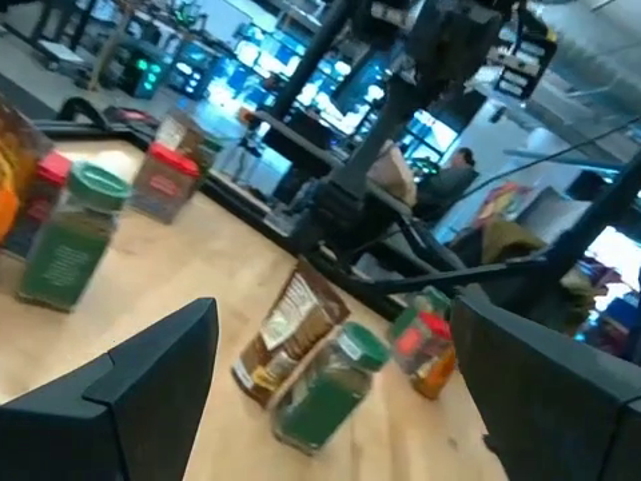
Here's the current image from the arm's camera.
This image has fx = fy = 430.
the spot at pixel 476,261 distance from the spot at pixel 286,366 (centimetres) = 172
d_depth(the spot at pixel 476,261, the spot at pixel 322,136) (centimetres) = 80
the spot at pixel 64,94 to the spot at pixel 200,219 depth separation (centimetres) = 291
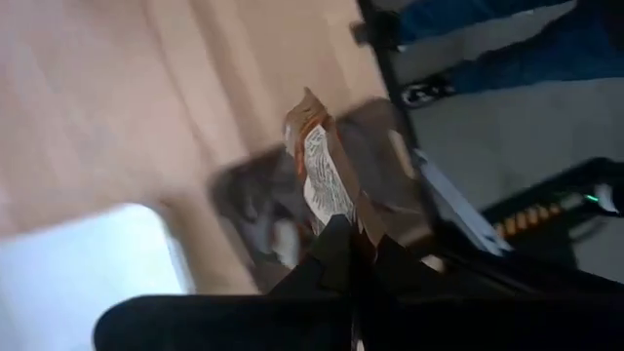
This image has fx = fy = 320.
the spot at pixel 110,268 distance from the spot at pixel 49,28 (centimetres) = 25
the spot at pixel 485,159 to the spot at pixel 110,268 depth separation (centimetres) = 105
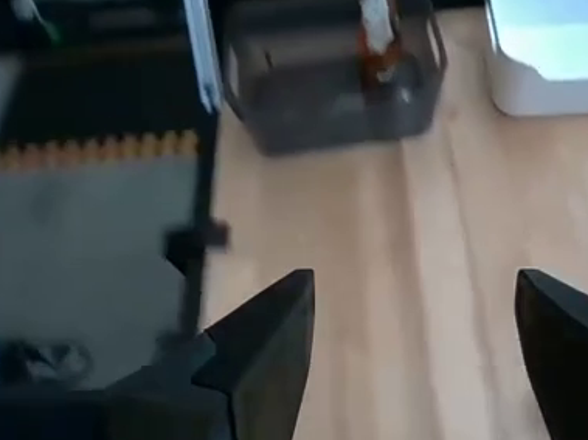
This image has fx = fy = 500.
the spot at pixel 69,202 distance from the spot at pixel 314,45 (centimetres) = 124
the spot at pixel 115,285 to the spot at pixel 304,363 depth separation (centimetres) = 131
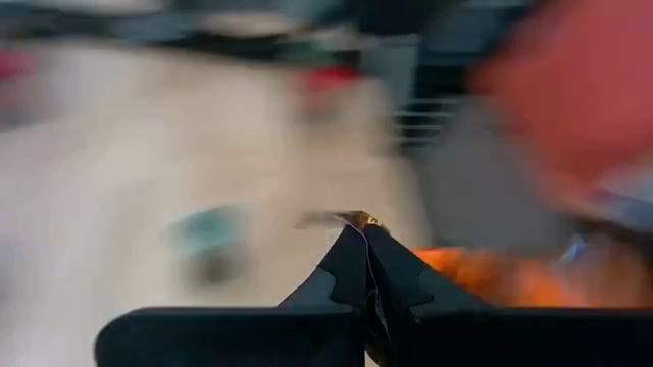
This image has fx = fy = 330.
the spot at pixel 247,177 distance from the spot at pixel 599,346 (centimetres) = 46
